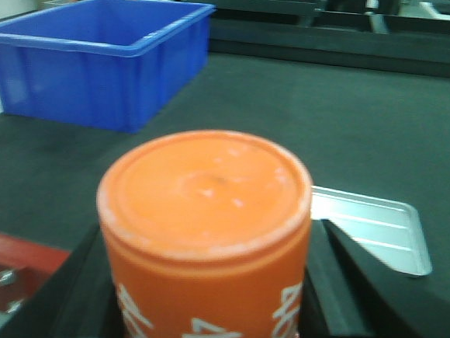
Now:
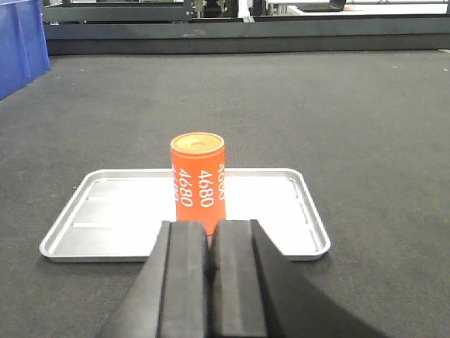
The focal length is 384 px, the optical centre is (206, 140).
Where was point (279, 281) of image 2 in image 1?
on the gripper
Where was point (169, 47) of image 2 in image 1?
[302, 55]
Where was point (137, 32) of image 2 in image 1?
[276, 39]
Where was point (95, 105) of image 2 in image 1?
[244, 112]
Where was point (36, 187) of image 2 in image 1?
hidden
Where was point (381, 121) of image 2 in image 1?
out of view
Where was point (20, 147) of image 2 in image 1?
hidden
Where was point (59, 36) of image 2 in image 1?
[209, 36]
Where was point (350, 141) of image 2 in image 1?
out of view
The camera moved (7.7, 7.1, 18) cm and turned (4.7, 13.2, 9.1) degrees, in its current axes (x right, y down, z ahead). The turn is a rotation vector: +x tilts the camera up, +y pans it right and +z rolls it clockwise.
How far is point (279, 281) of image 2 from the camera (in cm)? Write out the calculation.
Match in image 1: it moves with the camera, so can't triangulate
Estimated depth ~ 8.6 cm
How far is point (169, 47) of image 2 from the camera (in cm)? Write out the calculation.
Match in image 1: (302, 55)
Lens distortion: small
Without the rotation = (302, 55) rotated by (-4.7, -13.2, -9.1) degrees = (200, 83)
Disparity in y = 83 - 47 = 36 px
Pixels from centre = 83 - 140 = -57 px
Depth = (focal length * move down - pixels from centre * move ahead) / disparity = (384 * 7.1 - (-57) * 18) / 36 = (2726.4 - (-1026)) / 36 = 3752.4 / 36 = 104.2 cm
